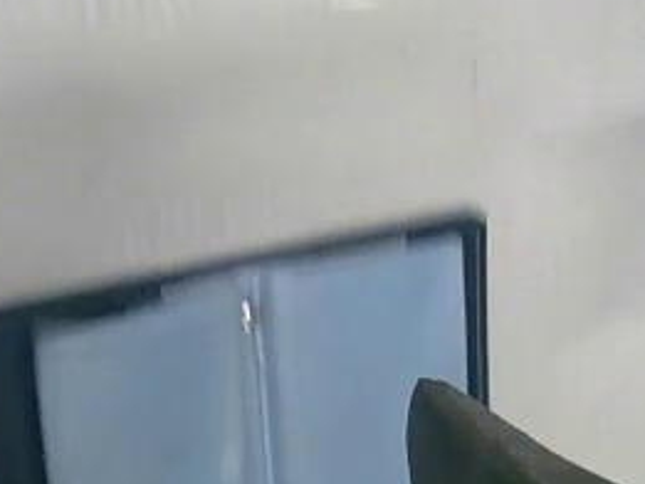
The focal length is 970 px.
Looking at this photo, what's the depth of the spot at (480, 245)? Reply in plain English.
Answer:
The camera's distance to the spot at (480, 245) comes out to 305 millimeters.
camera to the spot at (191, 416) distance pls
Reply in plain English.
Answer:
The camera sees the spot at (191, 416) at a depth of 257 millimeters.
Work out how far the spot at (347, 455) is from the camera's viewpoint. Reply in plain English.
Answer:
The spot at (347, 455) sits 289 millimeters from the camera.
